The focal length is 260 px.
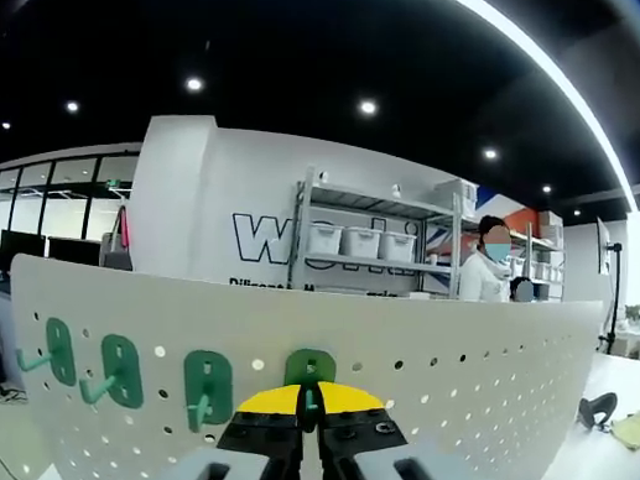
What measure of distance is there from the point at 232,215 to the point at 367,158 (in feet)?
5.274

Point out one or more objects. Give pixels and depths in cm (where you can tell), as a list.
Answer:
- shelves (381, 264): 211.2 cm
- white pegboard mounting plate (457, 369): 14.0 cm
- yellow-green cloth (635, 429)

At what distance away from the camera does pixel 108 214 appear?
251.6 centimetres

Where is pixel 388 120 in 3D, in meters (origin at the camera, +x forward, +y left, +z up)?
(2.642, -0.768, 1.340)

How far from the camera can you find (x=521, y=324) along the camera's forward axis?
0.519 ft

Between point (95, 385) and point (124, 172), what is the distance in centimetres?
361.2

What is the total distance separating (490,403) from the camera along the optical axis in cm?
14.6

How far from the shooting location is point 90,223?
244.0cm

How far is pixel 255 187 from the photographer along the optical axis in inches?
100.15

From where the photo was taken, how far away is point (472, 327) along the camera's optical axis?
14.5 centimetres

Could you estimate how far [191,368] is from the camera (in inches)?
4.23

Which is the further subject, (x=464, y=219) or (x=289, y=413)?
(x=464, y=219)

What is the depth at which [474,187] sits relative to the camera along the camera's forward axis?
2.597 metres

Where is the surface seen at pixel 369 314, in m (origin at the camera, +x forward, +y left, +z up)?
(0.130, -0.026, -0.038)

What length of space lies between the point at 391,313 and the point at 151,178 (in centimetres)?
258.6

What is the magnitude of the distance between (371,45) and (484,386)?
8.119 ft

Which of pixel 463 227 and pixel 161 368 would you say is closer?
pixel 161 368

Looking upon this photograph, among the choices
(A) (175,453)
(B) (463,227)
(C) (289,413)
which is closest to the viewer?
(C) (289,413)
